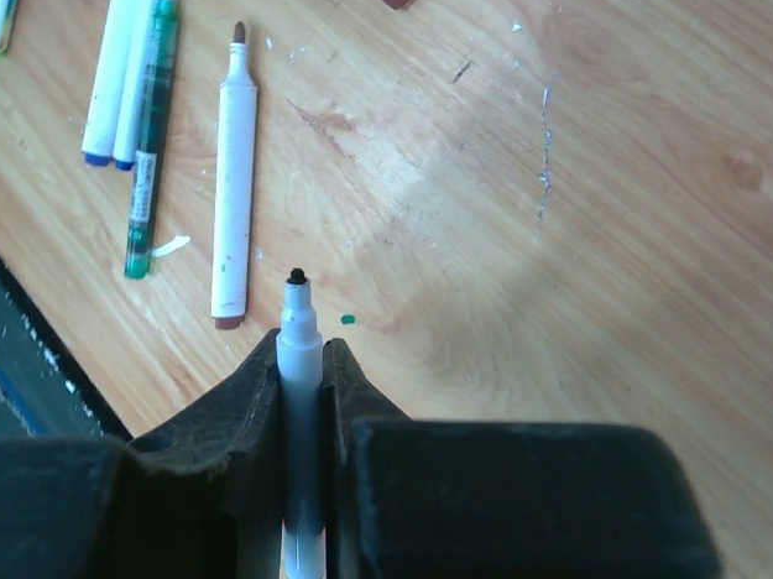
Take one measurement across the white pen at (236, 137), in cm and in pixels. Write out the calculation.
Actual span ≈ 11.1 cm
Edge pixels: (227, 328), (242, 23)
Span in the image = √((242 - 227)² + (328 - 23)²) = 305 px
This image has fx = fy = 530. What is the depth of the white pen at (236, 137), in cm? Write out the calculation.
Distance = focal length × actual span / span in the image = 530 × 11.1 / 305 = 19.3 cm
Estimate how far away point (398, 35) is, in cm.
15.5
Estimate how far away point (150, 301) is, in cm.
24.9
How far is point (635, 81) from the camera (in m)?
0.126
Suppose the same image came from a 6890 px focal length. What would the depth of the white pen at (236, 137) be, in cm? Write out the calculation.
Distance = focal length × actual span / span in the image = 6890 × 11.1 / 305 = 250.8 cm
